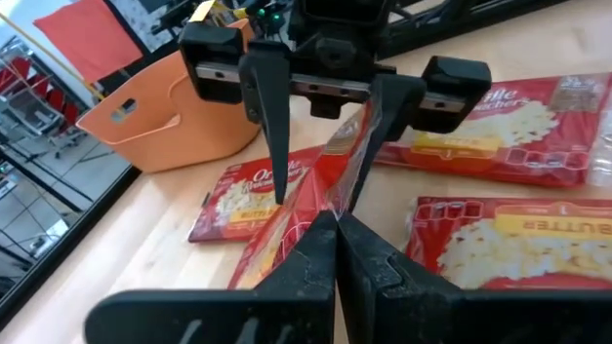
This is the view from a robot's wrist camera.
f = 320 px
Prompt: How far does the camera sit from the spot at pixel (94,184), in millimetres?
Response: It's about 3260 mm away.

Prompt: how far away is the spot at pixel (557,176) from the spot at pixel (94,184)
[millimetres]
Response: They're about 3877 mm apart.

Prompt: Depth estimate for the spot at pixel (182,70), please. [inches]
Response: Roughly 21.4 in.

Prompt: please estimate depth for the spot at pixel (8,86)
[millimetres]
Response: Estimated at 4392 mm.

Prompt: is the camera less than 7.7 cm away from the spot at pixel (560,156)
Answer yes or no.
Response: no

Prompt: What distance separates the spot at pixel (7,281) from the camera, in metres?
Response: Estimated at 2.048 m.

